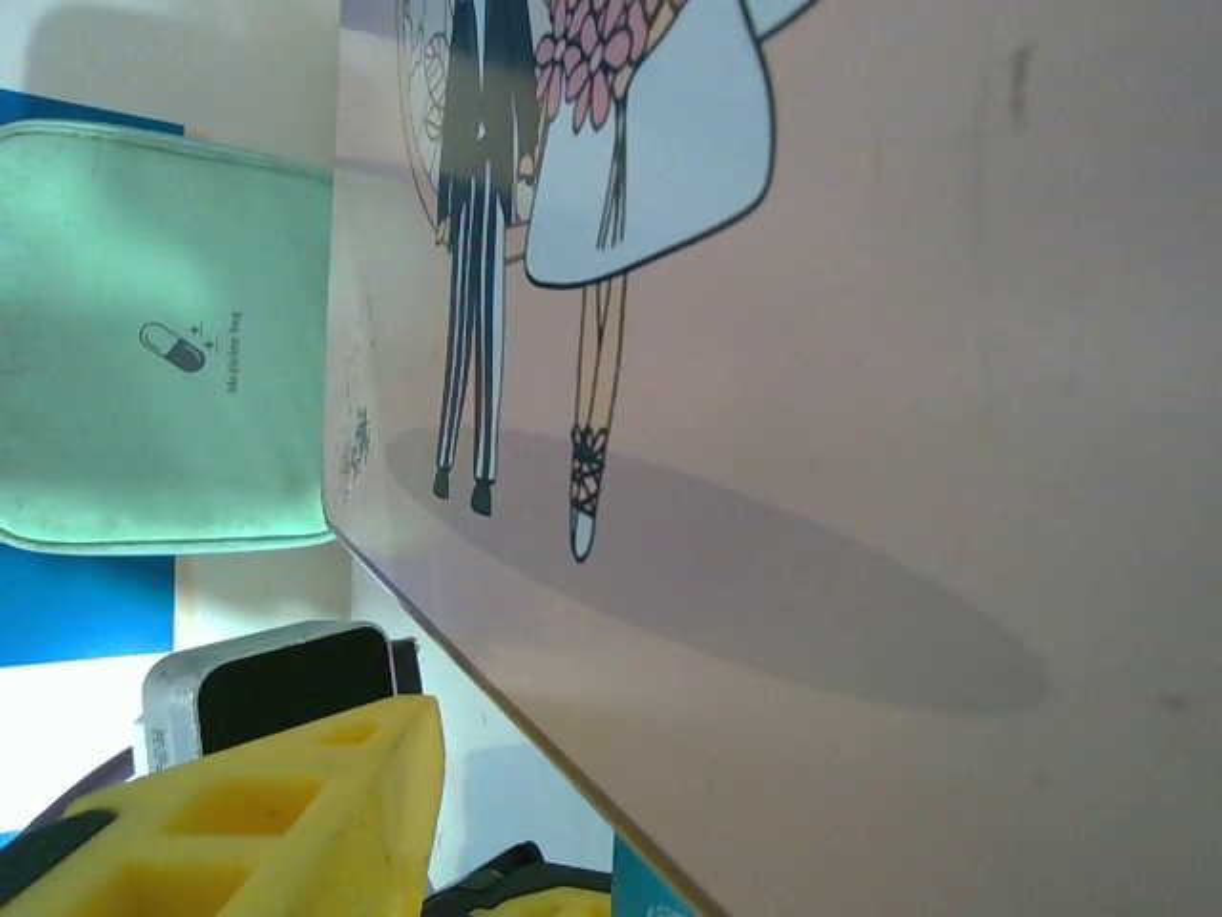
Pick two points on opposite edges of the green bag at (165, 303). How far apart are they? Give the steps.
Actual size ≈ 26.3 cm
Edge pixels: (165, 136), (165, 553)
Size in pixels = 553 - 136 = 417 px
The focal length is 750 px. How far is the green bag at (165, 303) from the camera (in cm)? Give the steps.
Distance from the camera = focal length * actual size / size in pixels = 750 * 26.3 / 417 = 47.3 cm
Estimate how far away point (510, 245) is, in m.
0.08
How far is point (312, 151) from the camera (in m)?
0.61
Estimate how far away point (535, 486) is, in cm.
7.5
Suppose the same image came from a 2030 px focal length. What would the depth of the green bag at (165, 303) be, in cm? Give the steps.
Distance from the camera = focal length * actual size / size in pixels = 2030 * 26.3 / 417 = 128.0 cm
